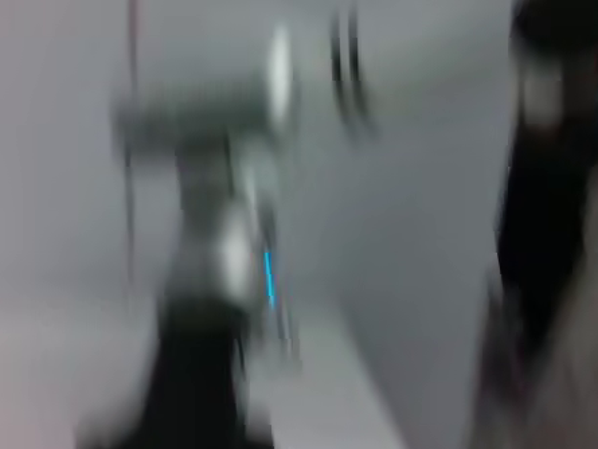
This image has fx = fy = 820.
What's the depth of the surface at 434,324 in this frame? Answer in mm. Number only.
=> 937
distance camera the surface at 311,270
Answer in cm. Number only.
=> 89.1
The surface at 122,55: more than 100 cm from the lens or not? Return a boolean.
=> False
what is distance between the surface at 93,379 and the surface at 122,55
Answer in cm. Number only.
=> 31.2
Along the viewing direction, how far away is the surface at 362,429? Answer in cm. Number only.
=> 65.9
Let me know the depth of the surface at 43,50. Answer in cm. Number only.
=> 76.5
